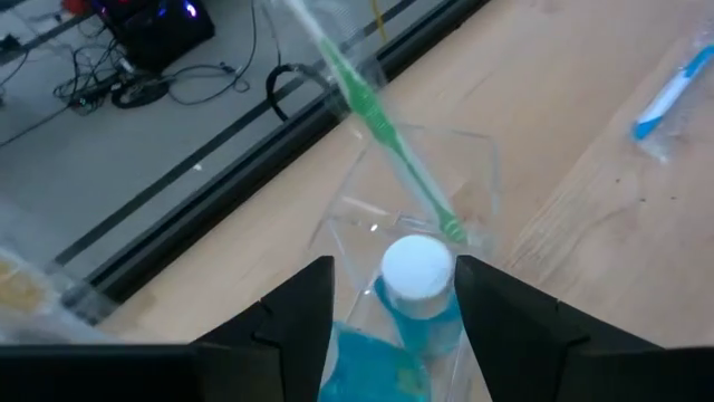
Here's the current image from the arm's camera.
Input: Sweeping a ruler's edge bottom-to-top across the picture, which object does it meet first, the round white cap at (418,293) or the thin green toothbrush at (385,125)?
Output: the round white cap
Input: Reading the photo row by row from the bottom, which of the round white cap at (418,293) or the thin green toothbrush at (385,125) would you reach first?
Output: the round white cap
